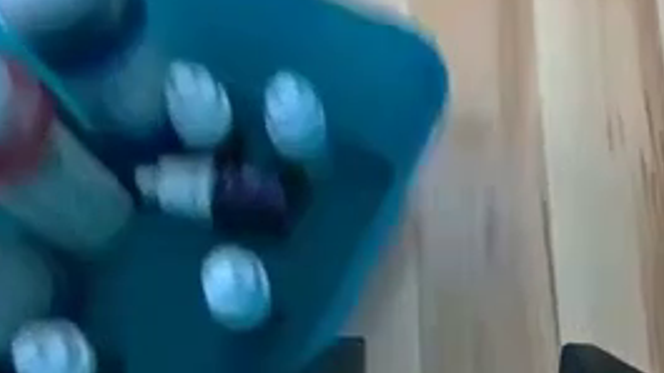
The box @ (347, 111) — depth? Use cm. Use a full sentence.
The box @ (347, 111) lies at roughly 24.5 centimeters from the camera.
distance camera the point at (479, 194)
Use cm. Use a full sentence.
The range from the camera to the point at (479, 194) is 26.3 centimeters.
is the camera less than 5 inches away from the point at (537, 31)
No.
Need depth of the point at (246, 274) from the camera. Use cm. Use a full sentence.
The point at (246, 274) sits 21.9 centimeters from the camera.
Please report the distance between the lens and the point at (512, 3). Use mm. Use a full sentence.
From the lens, the point at (512, 3) is about 286 millimeters away.
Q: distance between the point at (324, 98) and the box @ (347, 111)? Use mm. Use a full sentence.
distance from the point at (324, 98) to the box @ (347, 111) is roughly 8 millimeters
